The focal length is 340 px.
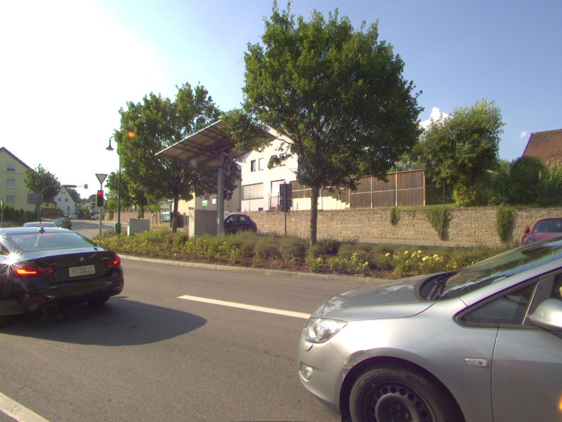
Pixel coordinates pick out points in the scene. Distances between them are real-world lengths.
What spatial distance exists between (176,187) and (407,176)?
16.6m

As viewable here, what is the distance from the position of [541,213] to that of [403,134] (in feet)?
42.9

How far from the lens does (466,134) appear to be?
70.3 ft

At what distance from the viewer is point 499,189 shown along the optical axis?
802 inches

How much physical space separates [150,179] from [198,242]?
5.70 m

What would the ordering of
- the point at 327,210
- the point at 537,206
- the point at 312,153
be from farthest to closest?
the point at 327,210 → the point at 537,206 → the point at 312,153

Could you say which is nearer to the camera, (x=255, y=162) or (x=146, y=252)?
(x=146, y=252)

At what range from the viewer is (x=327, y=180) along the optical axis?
11730 mm

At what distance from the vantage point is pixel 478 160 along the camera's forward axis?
816 inches

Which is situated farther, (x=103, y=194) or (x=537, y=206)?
(x=103, y=194)

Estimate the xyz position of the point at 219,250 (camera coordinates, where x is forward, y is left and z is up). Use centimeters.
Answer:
(1224, 222, -135)

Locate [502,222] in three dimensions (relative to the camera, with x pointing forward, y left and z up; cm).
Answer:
(1890, -1185, -59)

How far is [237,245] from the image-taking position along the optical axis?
1185cm

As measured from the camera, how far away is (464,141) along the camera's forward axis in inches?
881

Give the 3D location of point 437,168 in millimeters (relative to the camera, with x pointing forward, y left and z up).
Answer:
(22337, -9915, 2610)

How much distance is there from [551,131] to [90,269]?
45.9 metres

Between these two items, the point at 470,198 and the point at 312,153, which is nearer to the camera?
the point at 312,153

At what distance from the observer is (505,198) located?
2005cm

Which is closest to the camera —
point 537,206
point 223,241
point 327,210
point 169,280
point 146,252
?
point 169,280

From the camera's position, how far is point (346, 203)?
98.0ft

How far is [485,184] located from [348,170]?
1810cm

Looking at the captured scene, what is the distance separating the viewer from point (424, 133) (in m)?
9.62

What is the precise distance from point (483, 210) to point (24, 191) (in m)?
69.4
